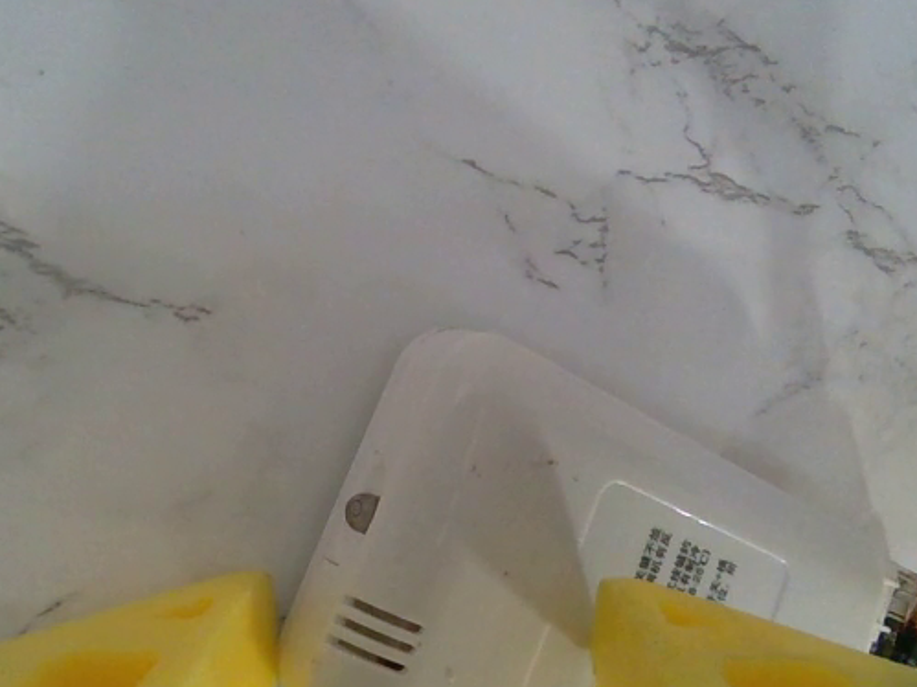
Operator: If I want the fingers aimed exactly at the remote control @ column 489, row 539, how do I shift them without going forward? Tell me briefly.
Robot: 0.6cm right and 1.4cm up should do it.
